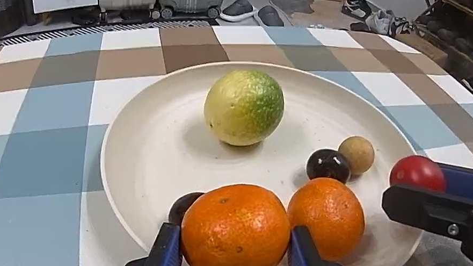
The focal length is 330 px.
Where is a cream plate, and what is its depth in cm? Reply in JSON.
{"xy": [161, 153], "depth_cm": 20.8}
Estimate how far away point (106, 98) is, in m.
0.254
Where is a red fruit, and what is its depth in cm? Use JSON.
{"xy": [415, 170], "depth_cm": 14.3}
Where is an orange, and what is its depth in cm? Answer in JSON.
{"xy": [236, 233], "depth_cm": 10.8}
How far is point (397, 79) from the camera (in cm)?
34.6
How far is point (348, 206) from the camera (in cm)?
14.7
